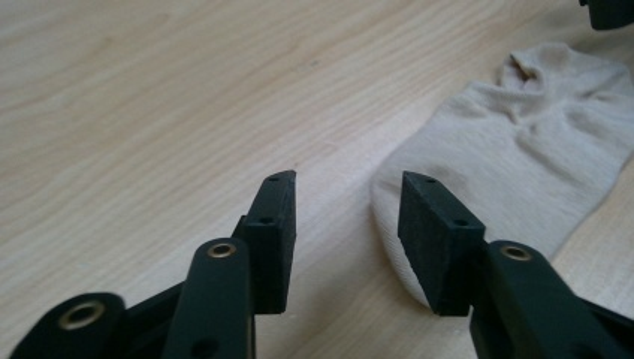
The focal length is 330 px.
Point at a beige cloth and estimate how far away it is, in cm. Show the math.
Position in the image: (525, 142)
Edges: (443, 105), (570, 232)
Apparent span = sqrt((570 - 443)**2 + (232 - 105)**2) = 180 px
Physical span ~ 8.5 cm
Depth = focal length * physical span / apparent span = 330 * 8.5 / 180 = 15.6 cm
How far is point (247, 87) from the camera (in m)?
0.194
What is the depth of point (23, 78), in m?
0.205
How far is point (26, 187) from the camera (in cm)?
16.3
